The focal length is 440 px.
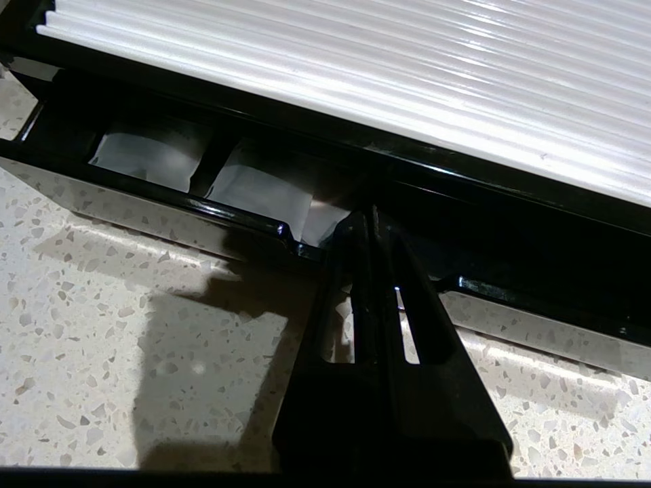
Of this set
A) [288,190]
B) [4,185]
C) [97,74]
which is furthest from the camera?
[4,185]

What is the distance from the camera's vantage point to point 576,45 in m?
0.13

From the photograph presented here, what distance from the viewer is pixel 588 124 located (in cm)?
11.8

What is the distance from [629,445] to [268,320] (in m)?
0.13

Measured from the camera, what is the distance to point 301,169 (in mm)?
133

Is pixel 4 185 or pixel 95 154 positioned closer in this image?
pixel 95 154

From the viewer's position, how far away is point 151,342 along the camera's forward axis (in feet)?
0.51

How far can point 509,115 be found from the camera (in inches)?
4.63

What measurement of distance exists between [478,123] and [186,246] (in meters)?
0.11

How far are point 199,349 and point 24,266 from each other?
7.1cm

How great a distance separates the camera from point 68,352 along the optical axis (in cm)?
15.1

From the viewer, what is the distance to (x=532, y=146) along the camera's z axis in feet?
0.38

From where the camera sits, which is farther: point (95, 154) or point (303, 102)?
point (95, 154)

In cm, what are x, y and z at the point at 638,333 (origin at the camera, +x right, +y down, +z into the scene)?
(7.8, 2.2, 10.8)

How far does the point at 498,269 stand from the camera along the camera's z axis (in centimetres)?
15.8

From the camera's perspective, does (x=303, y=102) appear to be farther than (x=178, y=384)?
No

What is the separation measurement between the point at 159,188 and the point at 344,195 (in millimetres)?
56

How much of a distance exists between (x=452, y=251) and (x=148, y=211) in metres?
0.10

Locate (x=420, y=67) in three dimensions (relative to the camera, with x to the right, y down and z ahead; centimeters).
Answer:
(2.6, -4.8, 12.1)

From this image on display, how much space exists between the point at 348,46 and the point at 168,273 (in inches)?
3.92

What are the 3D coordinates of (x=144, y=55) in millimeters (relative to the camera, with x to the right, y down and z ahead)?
(-47, -49, 117)

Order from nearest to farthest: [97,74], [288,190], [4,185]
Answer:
[97,74] < [288,190] < [4,185]

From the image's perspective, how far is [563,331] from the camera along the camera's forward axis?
0.12 meters
